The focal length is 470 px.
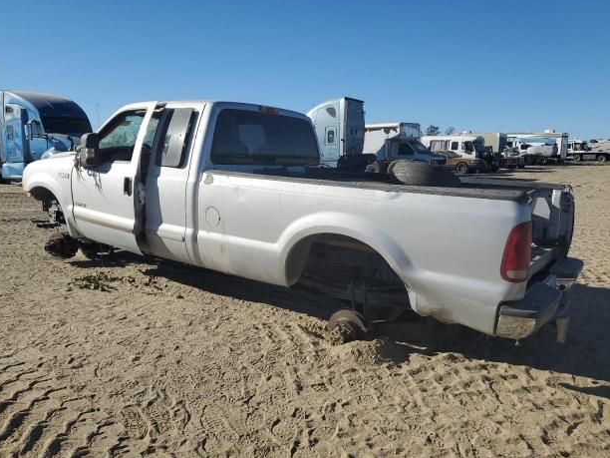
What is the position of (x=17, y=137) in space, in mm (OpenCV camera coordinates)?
(-10199, -3253, 16679)

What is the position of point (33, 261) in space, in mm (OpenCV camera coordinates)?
(-3672, 445, 6357)

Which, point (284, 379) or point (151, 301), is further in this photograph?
point (151, 301)

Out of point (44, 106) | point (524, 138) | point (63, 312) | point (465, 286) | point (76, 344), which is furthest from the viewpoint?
point (524, 138)

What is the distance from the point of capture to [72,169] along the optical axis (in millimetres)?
5519

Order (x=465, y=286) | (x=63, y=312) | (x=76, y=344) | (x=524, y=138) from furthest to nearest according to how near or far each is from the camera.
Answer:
(x=524, y=138) > (x=63, y=312) > (x=76, y=344) > (x=465, y=286)

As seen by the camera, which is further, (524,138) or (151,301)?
(524,138)

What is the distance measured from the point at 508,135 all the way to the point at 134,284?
4565cm

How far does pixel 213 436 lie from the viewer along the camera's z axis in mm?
2674

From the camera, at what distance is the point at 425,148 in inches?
911

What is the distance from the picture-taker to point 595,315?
182 inches

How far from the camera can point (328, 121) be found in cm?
1897

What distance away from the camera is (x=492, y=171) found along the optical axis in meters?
32.1

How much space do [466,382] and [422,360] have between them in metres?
0.40

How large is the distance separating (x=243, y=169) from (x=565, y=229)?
2.99 metres

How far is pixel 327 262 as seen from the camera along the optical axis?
401 cm

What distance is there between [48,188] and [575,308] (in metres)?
6.23

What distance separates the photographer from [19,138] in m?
16.6

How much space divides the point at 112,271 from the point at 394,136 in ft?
61.8

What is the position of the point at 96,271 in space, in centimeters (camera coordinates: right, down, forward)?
(-263, 54, 592)

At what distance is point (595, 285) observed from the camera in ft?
18.4

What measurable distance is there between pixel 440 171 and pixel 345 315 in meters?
1.60

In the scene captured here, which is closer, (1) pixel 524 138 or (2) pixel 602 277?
(2) pixel 602 277
